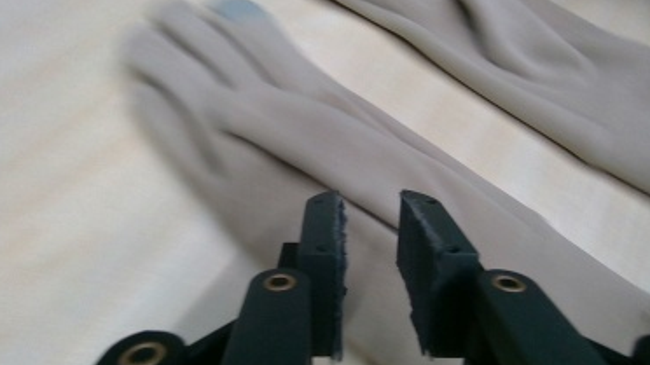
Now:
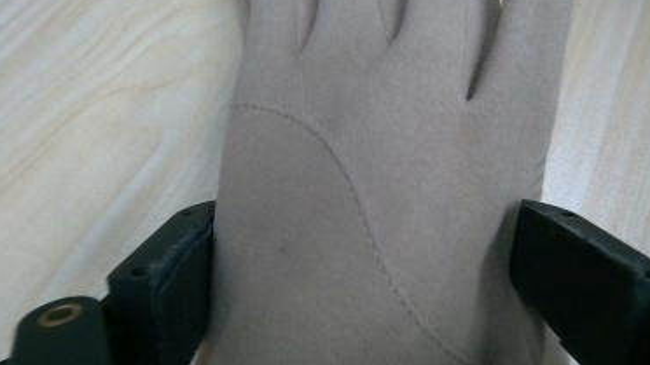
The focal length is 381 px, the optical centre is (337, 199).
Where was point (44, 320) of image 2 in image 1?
on the gripper
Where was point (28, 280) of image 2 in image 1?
[141, 198]
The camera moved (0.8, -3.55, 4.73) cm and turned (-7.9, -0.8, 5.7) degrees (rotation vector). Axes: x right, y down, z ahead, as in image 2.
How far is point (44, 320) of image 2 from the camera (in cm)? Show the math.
Same point in image 1: it moves with the camera, so can't triangulate
Estimated depth ≈ 5.5 cm
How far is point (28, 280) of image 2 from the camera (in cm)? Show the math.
Same point in image 1: (141, 198)
Lens distortion: small
With the camera's turn undone = (141, 198) rotated by (7.9, 0.8, -5.7) degrees = (145, 165)
Disparity in x = 145 − 28 = 117 px
Pixels from centre = 145 − 337 = -192 px
Depth = (focal length × move right − pixels from centre × move ahead) / disparity = (381 × 0.8 − (-192) × 4.73) / 117 = (304.8 − (-908.16)) / 117 = 1212.96 / 117 = 10.4 cm
